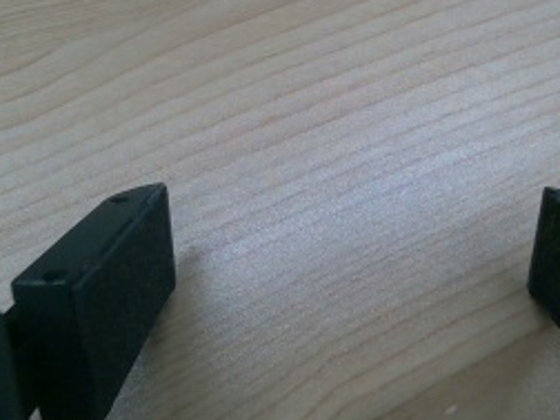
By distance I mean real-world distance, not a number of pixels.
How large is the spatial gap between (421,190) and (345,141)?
0.092 feet

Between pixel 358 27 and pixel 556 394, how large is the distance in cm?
13.0

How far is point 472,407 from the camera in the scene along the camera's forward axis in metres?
0.13

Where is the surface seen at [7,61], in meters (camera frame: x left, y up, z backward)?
(0.088, 0.048, -0.157)

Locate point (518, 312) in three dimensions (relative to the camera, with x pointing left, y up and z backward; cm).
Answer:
(-6.8, -2.9, -13.5)

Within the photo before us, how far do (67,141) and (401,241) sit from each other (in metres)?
0.10

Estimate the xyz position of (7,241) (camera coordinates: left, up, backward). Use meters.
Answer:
(0.075, -0.008, -0.137)

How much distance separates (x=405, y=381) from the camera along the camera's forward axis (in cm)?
12.8

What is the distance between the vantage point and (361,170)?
0.15 meters

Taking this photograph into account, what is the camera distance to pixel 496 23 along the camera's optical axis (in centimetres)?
17.0

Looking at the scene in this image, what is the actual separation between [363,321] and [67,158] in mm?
98

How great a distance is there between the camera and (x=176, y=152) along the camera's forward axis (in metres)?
0.15

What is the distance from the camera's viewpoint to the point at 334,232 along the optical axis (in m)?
0.14

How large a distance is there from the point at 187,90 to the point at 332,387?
10.0cm

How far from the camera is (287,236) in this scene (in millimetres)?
141

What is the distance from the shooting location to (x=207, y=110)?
0.502ft

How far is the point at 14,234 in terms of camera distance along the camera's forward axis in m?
0.14

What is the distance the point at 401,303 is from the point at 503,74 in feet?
0.30
